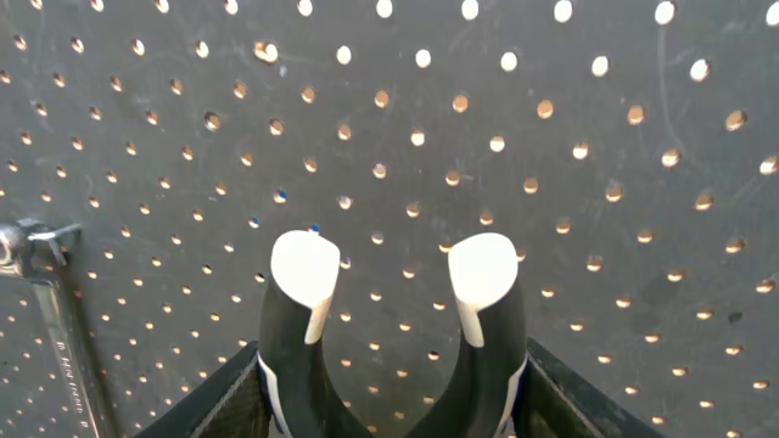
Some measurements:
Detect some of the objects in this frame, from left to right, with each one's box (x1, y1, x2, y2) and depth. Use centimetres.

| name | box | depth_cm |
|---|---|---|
| black pegboard | [0, 0, 779, 437] | 12.1 |
| metal wrench | [0, 219, 118, 438] | 18.0 |

